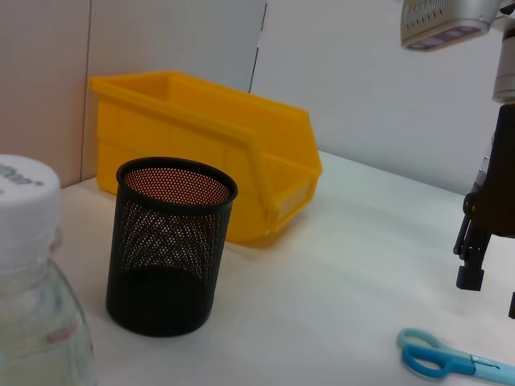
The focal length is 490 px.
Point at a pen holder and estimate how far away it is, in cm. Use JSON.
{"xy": [170, 242], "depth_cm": 31.4}
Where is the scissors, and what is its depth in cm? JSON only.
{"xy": [451, 363], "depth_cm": 36.4}
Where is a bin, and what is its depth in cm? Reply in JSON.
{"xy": [218, 137], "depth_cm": 43.3}
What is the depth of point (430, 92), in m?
0.761
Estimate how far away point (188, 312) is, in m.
0.340
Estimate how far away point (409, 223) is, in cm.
60.9
